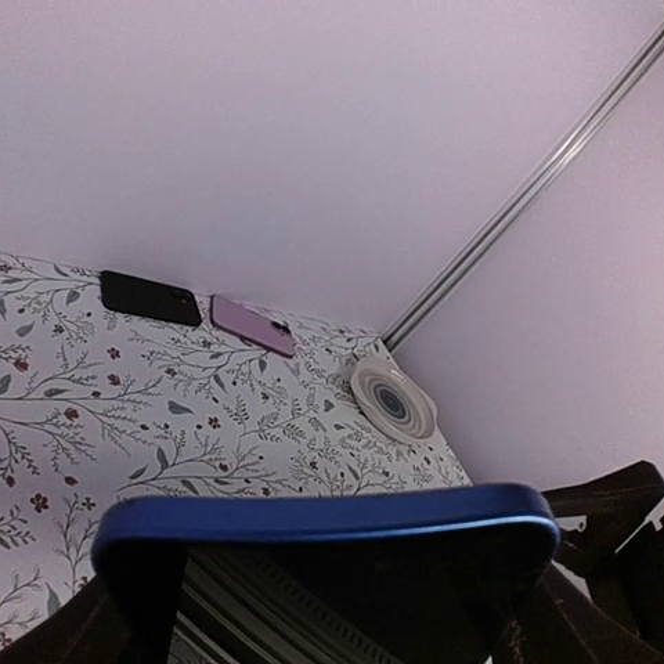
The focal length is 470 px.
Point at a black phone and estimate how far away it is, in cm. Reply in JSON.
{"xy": [151, 295], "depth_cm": 61.0}
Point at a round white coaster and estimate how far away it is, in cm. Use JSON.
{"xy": [392, 399], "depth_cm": 81.9}
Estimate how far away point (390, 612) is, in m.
0.068
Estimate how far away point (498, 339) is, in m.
0.871
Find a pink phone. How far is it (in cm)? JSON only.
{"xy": [252, 325], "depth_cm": 71.5}
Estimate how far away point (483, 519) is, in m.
0.060
